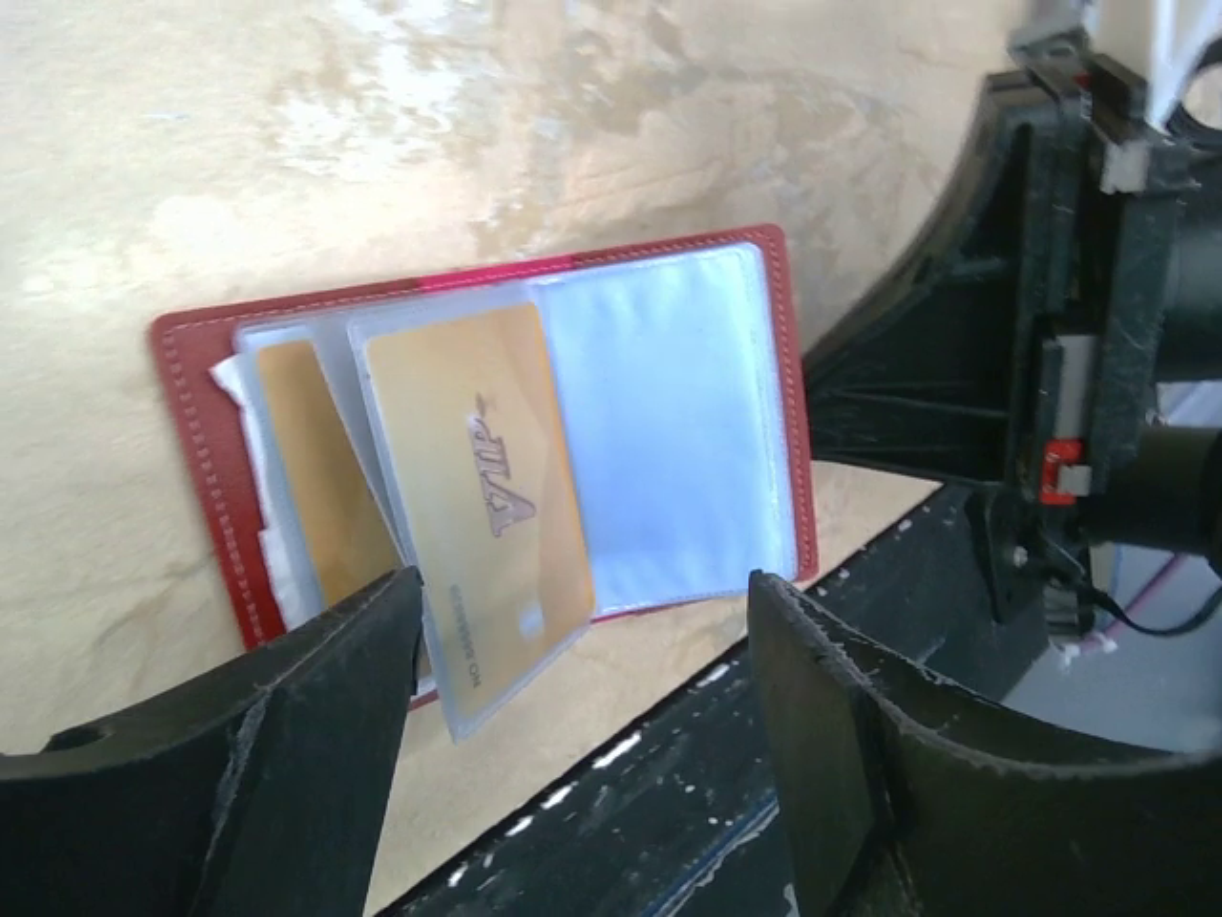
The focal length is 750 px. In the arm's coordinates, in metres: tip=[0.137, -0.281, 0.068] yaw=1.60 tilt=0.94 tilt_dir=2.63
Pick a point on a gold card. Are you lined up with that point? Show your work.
Gold card: at (468, 409)
Where the gripper would land if lowered straight down: (515, 562)
Gap right in the image ≈ -0.011 m
Gap up in the image ≈ 0.035 m
Image right, in the arm's axes = (cos(yaw), sin(yaw)) = (cos(1.60), sin(1.60)) = (-0.029, 1.000)
Image up, in the arm's axes = (-sin(yaw), cos(yaw)) = (-1.000, -0.029)
Move = gap right · image right + gap up · image up = -0.011 · (-0.029, 1.000) + 0.035 · (-1.000, -0.029) = (-0.035, -0.012) m
New position = tip + move = (0.137, -0.281) + (-0.035, -0.012) = (0.102, -0.293) m
Distance to move = √((-0.035)² + (-0.012)²) = 0.037 m
Lined up (within 0.02 m)? 0.037 ≥ 0.02, so no
